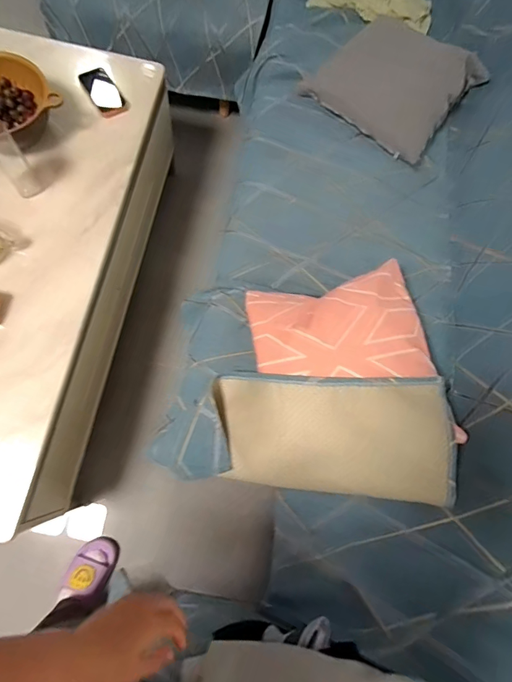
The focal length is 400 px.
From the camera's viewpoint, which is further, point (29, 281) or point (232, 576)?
point (29, 281)

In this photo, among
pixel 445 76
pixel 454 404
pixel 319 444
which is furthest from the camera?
pixel 445 76

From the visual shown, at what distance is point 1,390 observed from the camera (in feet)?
2.766

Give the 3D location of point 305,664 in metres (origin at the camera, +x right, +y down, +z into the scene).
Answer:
(0.069, 0.455, 0.581)

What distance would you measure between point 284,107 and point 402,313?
720 mm

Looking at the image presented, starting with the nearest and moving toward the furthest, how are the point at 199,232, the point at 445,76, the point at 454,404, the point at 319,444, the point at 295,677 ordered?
the point at 295,677 < the point at 319,444 < the point at 454,404 < the point at 445,76 < the point at 199,232

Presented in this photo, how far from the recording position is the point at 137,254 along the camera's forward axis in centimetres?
121.8

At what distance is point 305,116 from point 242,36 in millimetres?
440

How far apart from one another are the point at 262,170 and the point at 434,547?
95.9 centimetres

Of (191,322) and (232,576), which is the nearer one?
(232,576)

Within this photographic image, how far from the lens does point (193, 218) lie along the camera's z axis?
1547mm

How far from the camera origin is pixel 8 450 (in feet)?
2.634

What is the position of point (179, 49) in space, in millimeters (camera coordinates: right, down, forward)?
(-264, -998, 1356)

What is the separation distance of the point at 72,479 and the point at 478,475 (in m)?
0.955

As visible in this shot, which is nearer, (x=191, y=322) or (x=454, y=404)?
(x=454, y=404)

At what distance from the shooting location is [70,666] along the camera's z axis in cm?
38.4

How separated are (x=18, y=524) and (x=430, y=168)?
126.2cm

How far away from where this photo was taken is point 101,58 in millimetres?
1254

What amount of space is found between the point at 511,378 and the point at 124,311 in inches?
39.30

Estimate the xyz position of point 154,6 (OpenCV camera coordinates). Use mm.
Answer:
(-332, -1092, 1288)

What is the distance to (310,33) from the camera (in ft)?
4.037

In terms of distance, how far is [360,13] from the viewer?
1.237 metres

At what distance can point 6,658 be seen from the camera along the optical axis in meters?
0.357
